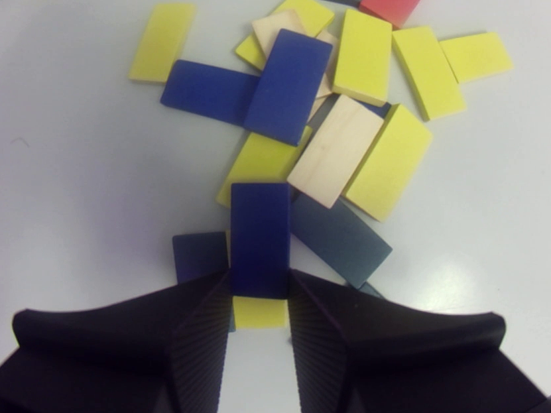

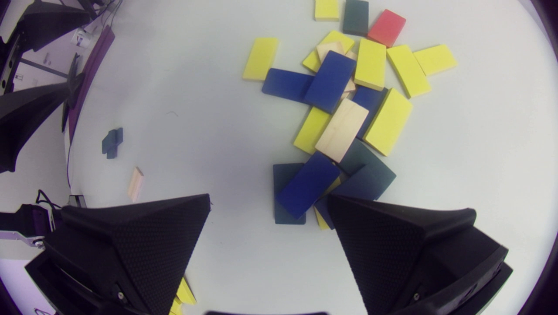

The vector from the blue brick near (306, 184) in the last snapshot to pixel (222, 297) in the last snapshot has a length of 5.4 inches.
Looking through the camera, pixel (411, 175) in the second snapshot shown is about 4.3 inches away.
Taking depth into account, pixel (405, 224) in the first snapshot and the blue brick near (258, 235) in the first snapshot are 2.3 inches apart.
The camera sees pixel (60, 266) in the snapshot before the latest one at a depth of 5.1 inches.
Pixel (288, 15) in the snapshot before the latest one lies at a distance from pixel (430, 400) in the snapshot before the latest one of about 5.1 inches.
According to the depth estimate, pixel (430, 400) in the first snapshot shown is 1.7 inches from the camera.
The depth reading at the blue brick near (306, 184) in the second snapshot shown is 4.9 inches.
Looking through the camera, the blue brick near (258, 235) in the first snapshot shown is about 4.6 inches away.
